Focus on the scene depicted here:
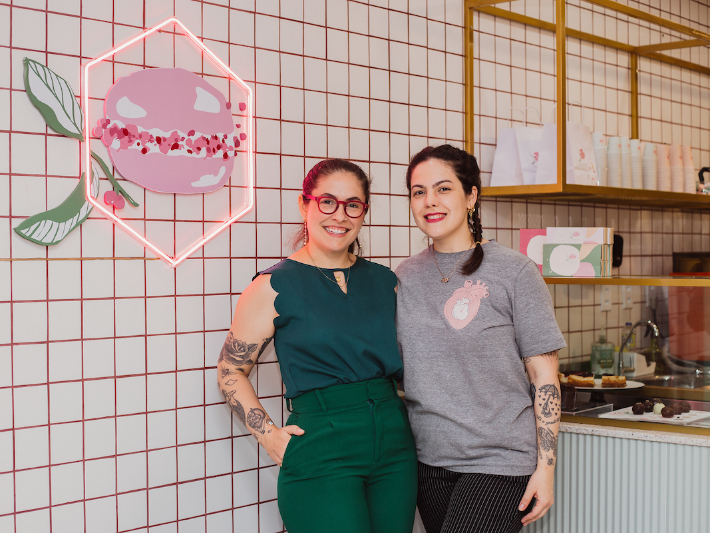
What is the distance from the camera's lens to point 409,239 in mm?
2794

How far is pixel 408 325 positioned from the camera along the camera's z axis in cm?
191

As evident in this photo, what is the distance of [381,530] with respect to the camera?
1.80 meters

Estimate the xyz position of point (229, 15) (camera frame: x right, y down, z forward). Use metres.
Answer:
(-0.44, -0.88, 2.26)

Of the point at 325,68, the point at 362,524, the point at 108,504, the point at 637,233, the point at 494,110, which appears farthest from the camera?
the point at 637,233

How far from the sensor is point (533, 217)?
328cm

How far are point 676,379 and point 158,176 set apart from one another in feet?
6.90

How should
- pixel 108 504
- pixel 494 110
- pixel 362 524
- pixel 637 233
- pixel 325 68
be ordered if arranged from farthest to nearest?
1. pixel 637 233
2. pixel 494 110
3. pixel 325 68
4. pixel 108 504
5. pixel 362 524

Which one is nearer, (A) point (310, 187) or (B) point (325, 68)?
(A) point (310, 187)

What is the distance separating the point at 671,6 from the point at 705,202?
1345 mm

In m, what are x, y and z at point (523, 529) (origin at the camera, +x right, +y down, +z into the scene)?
(0.65, 1.01, 2.49)

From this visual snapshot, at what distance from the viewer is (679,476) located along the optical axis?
2183mm

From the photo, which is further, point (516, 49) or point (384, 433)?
point (516, 49)

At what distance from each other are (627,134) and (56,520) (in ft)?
11.2

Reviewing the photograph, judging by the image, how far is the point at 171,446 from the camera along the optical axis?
2.15 metres

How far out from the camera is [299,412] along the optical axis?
1832 millimetres

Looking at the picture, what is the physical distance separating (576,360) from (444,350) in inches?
48.9

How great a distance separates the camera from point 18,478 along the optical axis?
1.88 meters

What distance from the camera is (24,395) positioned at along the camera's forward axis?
1.89m

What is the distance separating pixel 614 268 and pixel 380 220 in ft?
5.08

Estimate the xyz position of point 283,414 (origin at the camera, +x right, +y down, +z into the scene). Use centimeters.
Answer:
(-27, 56, 243)

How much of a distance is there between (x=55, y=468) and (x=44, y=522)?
0.52 ft

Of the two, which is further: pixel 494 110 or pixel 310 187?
pixel 494 110
